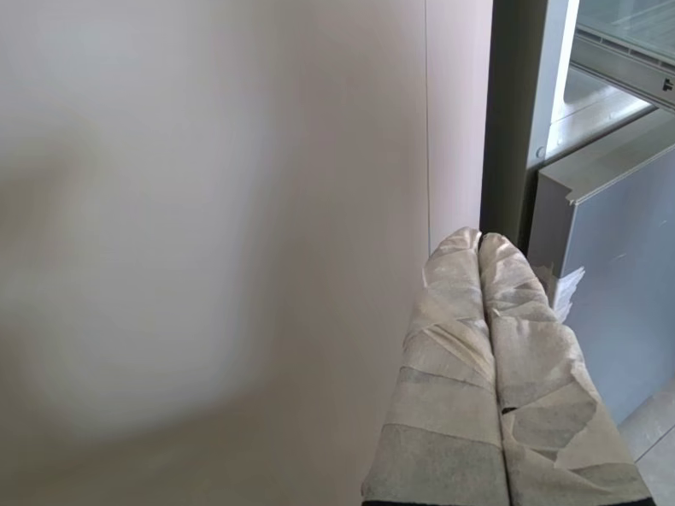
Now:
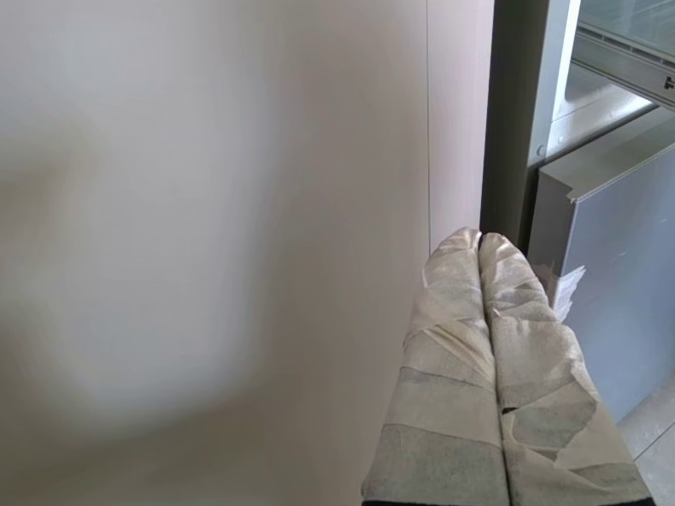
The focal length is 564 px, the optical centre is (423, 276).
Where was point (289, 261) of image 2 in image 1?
[289, 263]
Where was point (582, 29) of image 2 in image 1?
[580, 31]
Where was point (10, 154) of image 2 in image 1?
[12, 157]
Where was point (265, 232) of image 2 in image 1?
[265, 235]
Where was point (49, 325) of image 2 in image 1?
[50, 327]
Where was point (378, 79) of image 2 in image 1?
[378, 82]
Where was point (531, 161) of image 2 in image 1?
[530, 162]
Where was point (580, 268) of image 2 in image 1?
[580, 270]
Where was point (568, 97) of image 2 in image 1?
[567, 99]
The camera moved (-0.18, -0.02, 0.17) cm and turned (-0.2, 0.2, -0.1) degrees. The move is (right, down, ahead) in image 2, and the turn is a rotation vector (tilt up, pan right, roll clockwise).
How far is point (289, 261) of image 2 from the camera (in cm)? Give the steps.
Same point in image 1: (289, 263)
Lens distortion: small
Corrected for the turn = (289, 263) rotated by (0.2, -0.2, 0.1) degrees = (287, 261)
Disparity in x = 287 - 289 = -2 px, too small to triangulate
Estimated depth ~ 44.4 cm
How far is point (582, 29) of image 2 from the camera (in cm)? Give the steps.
Same point in image 1: (580, 31)
Lens distortion: small
Corrected for the turn = (580, 31) rotated by (0.2, -0.2, 0.1) degrees = (579, 29)
Disparity in x = 579 - 582 = -3 px, too small to triangulate
Estimated depth ~ 49.9 cm
